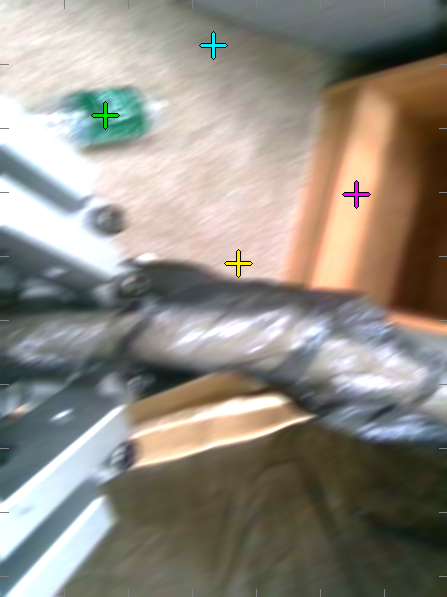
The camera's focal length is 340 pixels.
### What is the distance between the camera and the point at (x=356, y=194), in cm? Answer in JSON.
{"answer_cm": 62.0}

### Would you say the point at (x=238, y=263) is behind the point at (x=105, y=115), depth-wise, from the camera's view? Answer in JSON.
{"answer": true}

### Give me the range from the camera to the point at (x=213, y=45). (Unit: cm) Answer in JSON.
{"answer_cm": 51.0}

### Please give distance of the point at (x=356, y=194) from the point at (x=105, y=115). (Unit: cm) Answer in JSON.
{"answer_cm": 36.7}

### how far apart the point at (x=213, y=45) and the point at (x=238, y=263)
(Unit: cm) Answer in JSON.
{"answer_cm": 34.8}

